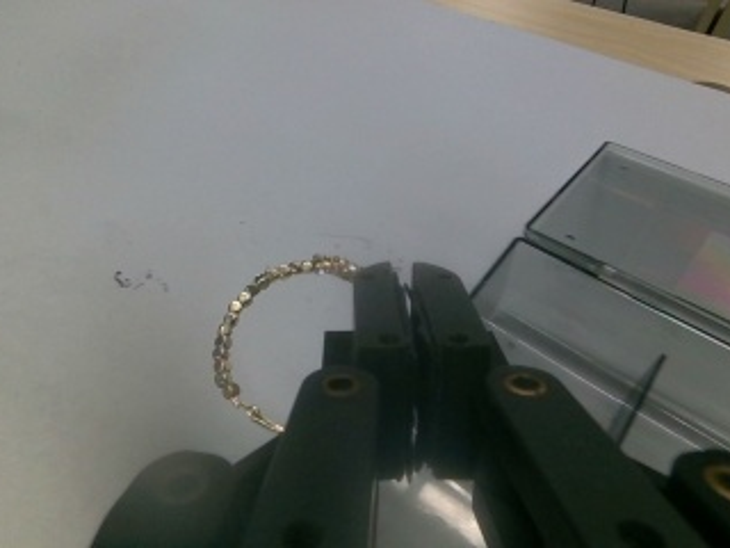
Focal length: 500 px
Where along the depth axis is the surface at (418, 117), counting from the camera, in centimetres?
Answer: The surface at (418, 117) sits about 29.7 cm away.
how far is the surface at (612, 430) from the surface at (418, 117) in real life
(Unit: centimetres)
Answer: That's roughly 19.9 cm.
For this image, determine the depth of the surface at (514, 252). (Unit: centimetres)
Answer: The surface at (514, 252) sits about 18.6 cm away.
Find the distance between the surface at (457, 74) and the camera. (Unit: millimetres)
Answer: I'd estimate 320 mm.
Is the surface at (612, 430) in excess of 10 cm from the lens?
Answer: Yes
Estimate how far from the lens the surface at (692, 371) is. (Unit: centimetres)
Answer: About 17.2 cm from the camera.
